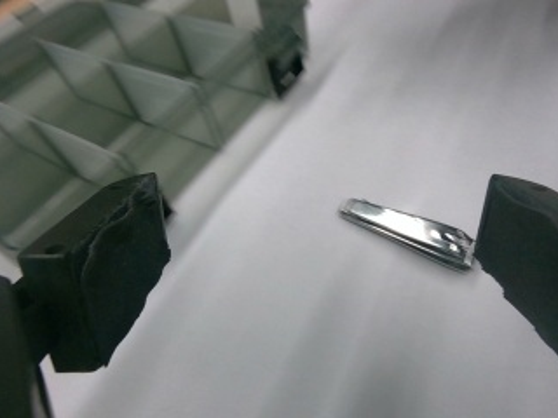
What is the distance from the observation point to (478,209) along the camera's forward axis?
0.157 metres

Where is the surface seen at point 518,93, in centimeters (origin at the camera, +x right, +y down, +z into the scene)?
(12.9, -6.2, 19.6)

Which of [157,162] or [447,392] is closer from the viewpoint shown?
[447,392]

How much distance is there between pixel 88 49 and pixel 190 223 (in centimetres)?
16.0

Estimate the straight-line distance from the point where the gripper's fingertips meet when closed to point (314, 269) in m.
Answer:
0.048

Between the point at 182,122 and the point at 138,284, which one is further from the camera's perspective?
the point at 182,122

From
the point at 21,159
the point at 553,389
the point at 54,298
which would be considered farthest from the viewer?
the point at 21,159

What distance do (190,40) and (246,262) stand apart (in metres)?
0.143

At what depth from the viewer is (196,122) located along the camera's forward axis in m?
0.178

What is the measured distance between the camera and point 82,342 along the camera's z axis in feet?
0.224

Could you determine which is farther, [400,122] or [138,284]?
[400,122]

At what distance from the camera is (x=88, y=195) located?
20.0 cm

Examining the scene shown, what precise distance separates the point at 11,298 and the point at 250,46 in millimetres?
160

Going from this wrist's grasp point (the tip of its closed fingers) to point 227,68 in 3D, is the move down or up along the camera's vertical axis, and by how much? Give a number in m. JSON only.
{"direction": "up", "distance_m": 0.069}

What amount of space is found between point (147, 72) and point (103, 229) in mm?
136

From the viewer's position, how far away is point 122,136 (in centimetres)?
22.4

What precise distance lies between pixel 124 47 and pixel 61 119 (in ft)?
0.225

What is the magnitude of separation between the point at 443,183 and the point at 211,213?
0.108 meters

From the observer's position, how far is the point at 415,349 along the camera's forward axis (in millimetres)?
128

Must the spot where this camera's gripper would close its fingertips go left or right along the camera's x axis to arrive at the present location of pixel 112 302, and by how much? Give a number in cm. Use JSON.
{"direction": "left", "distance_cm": 4.7}

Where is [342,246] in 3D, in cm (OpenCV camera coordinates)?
(2.7, 1.6, 15.8)

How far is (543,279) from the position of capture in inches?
2.92

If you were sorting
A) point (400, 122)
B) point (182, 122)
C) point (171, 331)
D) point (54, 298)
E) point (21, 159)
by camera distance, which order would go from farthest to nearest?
point (21, 159) → point (400, 122) → point (182, 122) → point (171, 331) → point (54, 298)

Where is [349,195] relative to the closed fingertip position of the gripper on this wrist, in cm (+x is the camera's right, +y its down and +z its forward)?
(1.8, -0.8, 6.2)

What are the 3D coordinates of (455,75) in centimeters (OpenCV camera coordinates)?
(10.2, -7.7, 21.3)

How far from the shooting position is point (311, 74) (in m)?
0.236

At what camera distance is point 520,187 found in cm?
8.4
